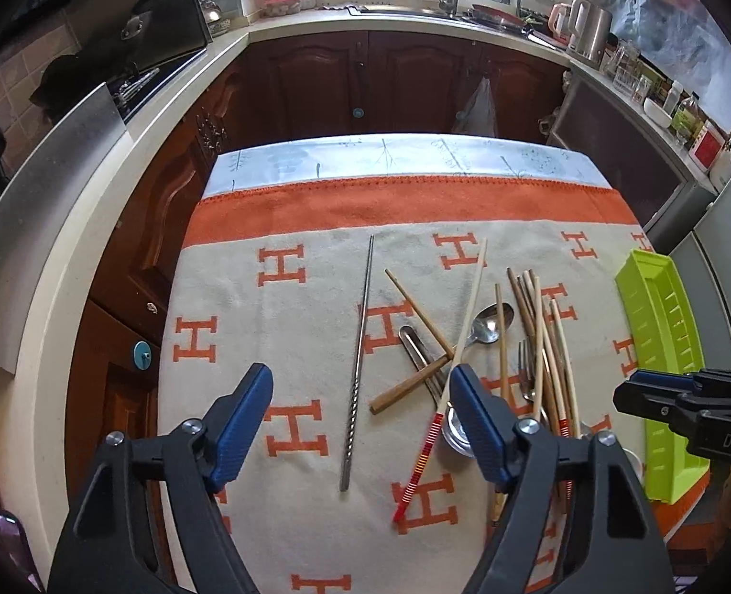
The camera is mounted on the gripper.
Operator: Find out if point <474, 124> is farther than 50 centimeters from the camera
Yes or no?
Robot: yes
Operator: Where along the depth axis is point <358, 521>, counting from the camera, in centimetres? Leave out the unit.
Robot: 17
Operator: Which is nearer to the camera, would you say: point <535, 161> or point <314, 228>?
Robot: point <314, 228>
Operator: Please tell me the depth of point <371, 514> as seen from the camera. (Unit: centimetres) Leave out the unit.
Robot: 17
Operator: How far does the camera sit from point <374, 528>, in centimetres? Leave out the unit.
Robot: 17
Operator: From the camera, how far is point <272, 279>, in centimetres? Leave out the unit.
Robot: 26
